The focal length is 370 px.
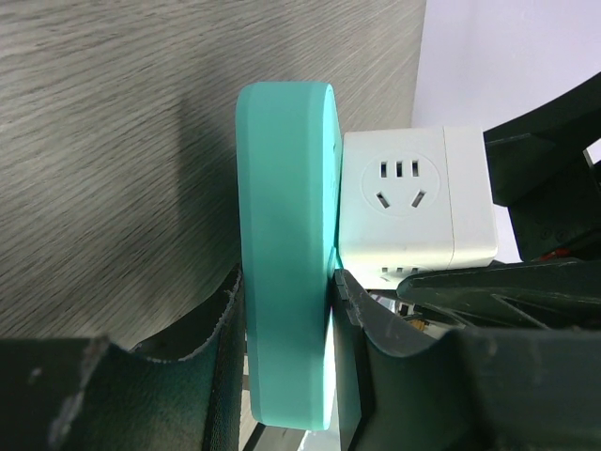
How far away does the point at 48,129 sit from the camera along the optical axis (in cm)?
9.1

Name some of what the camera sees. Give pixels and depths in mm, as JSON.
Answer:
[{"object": "socket", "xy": [399, 197], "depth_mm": 146}]

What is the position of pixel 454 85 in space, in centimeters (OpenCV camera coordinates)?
(24.2, -22.5, 57.7)

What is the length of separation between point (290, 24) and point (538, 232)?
0.556 ft

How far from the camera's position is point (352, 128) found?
31.6 centimetres

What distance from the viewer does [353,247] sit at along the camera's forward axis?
0.475 feet

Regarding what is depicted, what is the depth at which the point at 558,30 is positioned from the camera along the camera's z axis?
1.580ft

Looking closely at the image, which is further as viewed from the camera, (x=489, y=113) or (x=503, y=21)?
(x=489, y=113)

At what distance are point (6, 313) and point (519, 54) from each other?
63.0 cm

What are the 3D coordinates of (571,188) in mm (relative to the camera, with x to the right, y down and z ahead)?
(135, -20, 183)

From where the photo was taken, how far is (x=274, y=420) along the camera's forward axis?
0.144 m

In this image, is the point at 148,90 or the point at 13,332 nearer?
the point at 13,332

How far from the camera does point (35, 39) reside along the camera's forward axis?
0.084 meters

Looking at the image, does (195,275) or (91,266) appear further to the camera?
(195,275)

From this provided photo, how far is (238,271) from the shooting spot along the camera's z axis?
132mm

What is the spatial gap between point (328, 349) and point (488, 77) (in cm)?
56.1

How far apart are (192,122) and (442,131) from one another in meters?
0.100

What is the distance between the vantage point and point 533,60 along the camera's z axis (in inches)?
20.20
